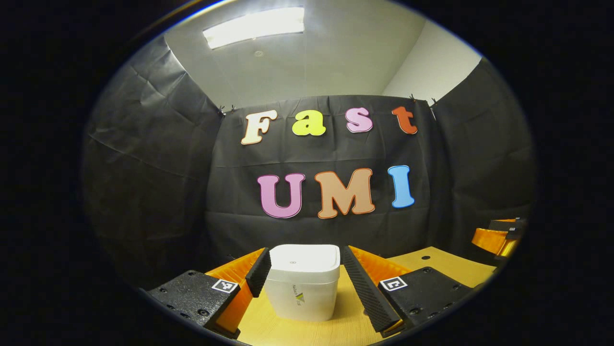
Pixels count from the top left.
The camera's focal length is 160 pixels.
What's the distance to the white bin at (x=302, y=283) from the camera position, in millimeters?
Approximately 258 mm.
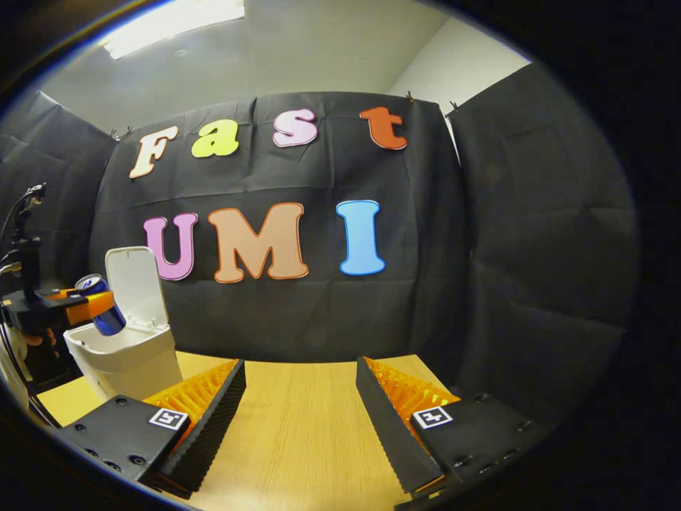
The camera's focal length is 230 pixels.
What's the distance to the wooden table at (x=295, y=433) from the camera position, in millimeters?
Approximately 355 mm.
